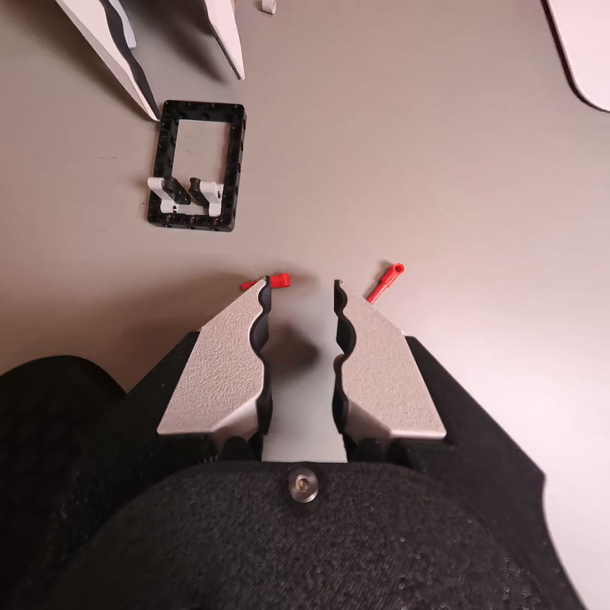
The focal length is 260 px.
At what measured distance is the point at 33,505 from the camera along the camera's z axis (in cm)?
14.2

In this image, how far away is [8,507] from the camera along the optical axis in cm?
14.2

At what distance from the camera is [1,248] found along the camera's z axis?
0.582ft

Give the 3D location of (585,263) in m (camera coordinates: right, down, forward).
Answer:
(0.183, -0.027, 0.167)

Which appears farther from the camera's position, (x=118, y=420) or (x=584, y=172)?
(x=584, y=172)

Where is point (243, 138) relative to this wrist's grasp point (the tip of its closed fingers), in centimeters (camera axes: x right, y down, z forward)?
(-4.3, -10.2, 2.6)

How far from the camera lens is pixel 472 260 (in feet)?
0.556

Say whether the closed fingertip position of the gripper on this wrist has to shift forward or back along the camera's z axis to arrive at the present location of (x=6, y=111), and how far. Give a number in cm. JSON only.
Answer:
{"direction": "forward", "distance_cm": 3.5}

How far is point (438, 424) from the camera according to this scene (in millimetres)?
64

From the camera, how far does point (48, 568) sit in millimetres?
43

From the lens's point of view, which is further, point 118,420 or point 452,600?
point 118,420

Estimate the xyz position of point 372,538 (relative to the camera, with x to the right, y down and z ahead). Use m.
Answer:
(0.011, 0.039, 0.043)

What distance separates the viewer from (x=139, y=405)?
6.8 centimetres

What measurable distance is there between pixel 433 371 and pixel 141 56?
282 mm

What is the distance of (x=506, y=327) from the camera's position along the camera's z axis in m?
0.165

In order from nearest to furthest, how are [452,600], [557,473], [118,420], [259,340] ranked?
[452,600] < [118,420] < [259,340] < [557,473]

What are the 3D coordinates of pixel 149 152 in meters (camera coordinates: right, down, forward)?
(-0.111, -0.109, 0.182)

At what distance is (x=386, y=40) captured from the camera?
186 mm

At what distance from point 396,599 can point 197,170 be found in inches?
8.57

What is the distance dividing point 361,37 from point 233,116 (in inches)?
4.42

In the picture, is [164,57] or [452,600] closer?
[452,600]

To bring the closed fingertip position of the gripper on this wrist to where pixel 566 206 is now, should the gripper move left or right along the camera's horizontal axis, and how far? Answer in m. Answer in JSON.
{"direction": "right", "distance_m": 0.175}

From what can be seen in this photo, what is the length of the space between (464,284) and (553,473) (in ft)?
0.413

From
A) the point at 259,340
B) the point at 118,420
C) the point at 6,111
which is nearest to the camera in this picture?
the point at 118,420

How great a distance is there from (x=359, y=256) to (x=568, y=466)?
0.181m

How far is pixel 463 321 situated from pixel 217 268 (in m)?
0.166

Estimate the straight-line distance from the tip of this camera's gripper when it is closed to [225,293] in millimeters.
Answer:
57
